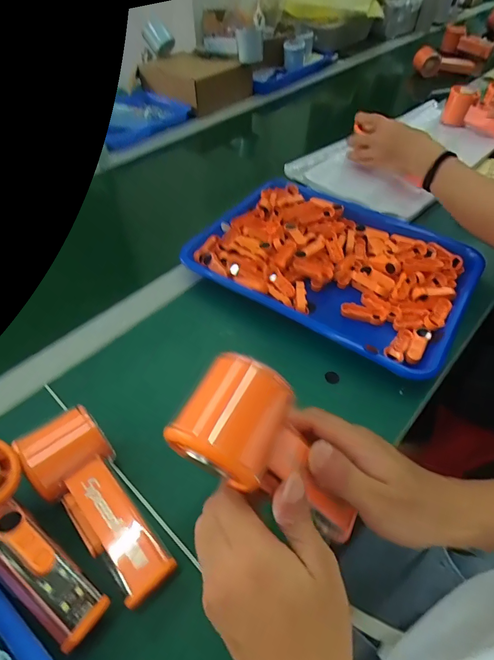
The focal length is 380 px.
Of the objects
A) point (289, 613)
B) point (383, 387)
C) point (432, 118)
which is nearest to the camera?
point (289, 613)

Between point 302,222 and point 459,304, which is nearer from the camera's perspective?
point 459,304

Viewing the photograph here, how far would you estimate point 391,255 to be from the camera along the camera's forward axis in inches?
19.60

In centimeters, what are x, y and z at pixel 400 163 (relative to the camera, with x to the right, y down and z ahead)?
(22.9, -24.9, 56.4)

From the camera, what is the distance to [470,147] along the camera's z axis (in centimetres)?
78.3

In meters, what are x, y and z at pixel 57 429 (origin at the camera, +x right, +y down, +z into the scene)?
(-0.149, 0.078, 0.298)

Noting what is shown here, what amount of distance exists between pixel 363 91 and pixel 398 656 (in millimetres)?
1287

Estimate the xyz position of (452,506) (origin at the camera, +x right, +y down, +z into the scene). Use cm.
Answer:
(12.6, 10.8, 23.2)

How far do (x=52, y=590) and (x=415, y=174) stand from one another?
633mm

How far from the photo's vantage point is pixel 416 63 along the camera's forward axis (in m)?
0.961

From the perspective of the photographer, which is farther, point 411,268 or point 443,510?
point 411,268

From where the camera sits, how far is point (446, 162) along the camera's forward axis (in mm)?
502

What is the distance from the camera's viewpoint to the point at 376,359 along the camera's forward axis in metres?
0.384

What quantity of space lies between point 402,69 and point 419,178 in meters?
0.730

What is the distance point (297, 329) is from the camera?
420 millimetres

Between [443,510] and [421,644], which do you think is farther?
[421,644]

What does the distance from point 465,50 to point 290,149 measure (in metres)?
0.562

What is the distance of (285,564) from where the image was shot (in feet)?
0.634

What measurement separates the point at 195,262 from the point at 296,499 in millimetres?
330

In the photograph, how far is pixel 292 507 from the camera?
208mm

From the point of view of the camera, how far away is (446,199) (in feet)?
1.694

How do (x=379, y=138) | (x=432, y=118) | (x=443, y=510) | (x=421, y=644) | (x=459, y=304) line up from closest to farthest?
1. (x=443, y=510)
2. (x=421, y=644)
3. (x=459, y=304)
4. (x=379, y=138)
5. (x=432, y=118)

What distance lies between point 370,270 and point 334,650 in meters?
0.389
